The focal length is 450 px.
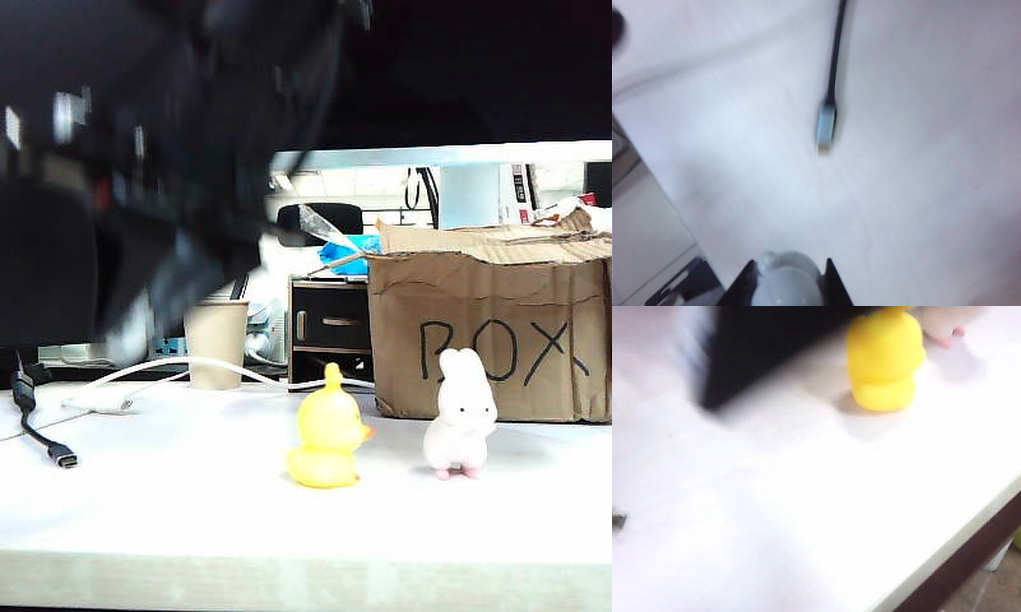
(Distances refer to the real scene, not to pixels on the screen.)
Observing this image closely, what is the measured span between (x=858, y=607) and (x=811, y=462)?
0.262 ft

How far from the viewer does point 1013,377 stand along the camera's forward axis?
0.267m

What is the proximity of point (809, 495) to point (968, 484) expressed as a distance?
0.251 feet

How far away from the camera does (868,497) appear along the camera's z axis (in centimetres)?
21.1

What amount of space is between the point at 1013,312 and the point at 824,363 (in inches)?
5.62

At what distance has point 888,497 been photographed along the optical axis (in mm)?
211

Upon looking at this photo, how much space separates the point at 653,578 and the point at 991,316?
27.0cm

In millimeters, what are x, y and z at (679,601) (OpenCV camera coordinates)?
(-54, 57, 181)

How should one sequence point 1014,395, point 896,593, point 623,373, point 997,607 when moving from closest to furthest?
point 896,593 → point 1014,395 → point 623,373 → point 997,607

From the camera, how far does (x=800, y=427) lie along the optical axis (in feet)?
0.807

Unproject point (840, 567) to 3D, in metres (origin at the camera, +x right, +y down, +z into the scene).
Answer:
(0.010, 0.046, 0.187)

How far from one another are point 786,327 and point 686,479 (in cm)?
13.1

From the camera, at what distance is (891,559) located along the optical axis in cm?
18.8

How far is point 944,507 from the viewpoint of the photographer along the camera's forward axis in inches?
8.07

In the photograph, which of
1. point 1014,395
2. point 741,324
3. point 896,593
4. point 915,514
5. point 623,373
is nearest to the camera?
point 741,324

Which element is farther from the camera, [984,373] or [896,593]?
[984,373]

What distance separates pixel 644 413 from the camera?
259 mm

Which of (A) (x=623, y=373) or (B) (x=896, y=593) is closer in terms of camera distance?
(B) (x=896, y=593)

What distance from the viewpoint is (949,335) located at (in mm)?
288

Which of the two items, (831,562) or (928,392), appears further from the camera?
(928,392)

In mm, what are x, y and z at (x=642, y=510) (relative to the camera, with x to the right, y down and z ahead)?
(-80, 24, 213)

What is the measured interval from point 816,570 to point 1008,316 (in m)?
0.233

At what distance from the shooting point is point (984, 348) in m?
0.288
